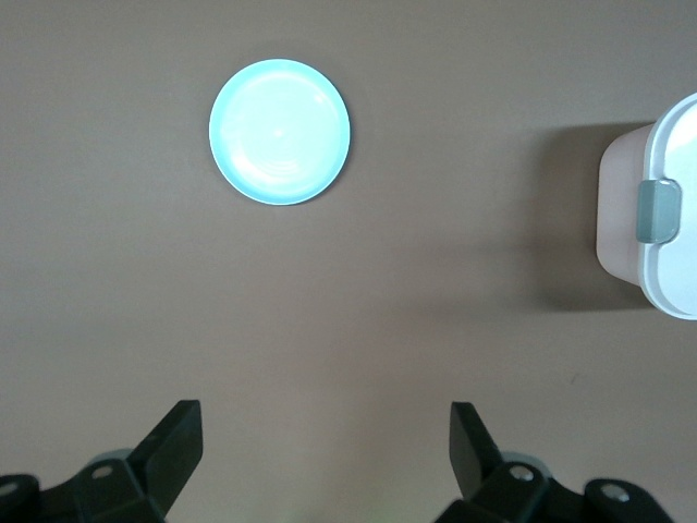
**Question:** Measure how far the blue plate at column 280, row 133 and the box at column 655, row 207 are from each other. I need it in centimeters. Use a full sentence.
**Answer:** The real-world distance between the blue plate at column 280, row 133 and the box at column 655, row 207 is approximately 44.2cm.

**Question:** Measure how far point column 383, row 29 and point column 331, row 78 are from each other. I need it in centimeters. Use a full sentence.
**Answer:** The real-world distance between point column 383, row 29 and point column 331, row 78 is approximately 9.2cm.

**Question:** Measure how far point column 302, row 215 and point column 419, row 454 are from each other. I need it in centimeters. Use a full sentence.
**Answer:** The real-world distance between point column 302, row 215 and point column 419, row 454 is approximately 39.9cm.

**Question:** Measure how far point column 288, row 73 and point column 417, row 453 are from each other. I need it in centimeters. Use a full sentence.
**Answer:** The real-world distance between point column 288, row 73 and point column 417, row 453 is approximately 57.2cm.

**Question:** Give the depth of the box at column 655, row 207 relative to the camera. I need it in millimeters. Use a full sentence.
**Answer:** Relative to the camera, the box at column 655, row 207 sits at a depth of 427mm.

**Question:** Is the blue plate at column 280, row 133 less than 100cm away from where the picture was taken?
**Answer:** Yes

